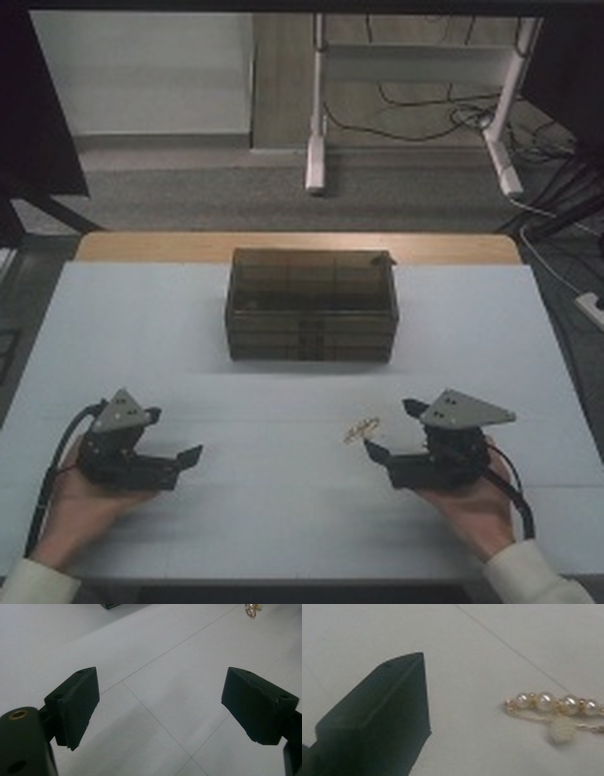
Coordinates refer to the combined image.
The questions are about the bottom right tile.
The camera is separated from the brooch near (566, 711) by 168 millimetres.
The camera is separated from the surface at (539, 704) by 173 millimetres.
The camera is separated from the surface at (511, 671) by 195 millimetres.
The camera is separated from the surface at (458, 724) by 182 millimetres.
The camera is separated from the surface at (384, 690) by 81 millimetres.
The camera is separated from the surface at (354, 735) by 69 millimetres.
